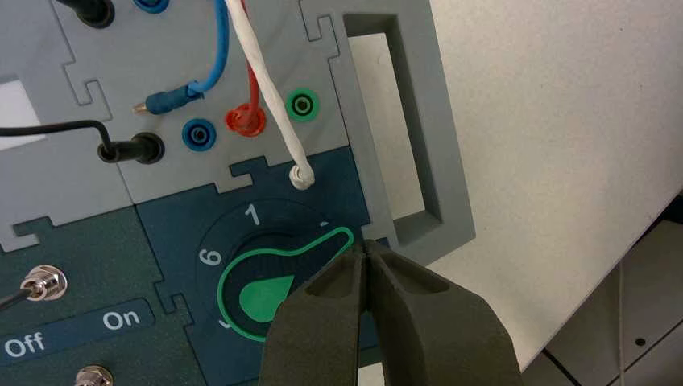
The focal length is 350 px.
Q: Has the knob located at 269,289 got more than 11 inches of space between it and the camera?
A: Nope.
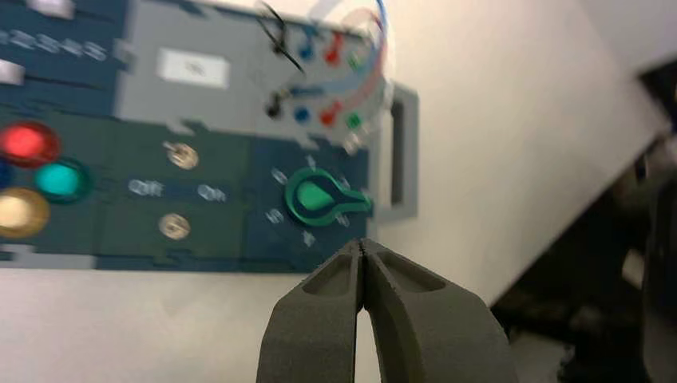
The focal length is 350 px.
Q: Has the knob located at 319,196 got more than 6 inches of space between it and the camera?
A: Yep.
